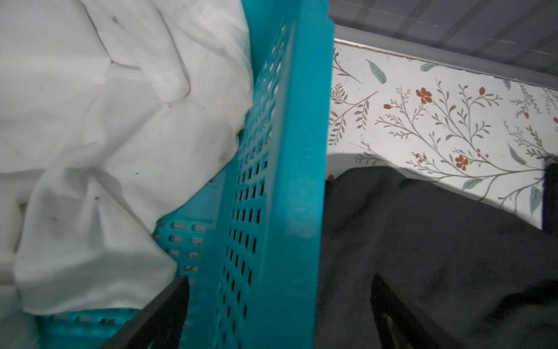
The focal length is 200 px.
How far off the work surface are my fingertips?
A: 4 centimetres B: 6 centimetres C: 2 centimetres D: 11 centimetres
B
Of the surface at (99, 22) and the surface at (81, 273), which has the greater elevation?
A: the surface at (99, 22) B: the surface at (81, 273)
A
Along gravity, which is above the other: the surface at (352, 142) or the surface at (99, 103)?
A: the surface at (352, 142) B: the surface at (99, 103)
B
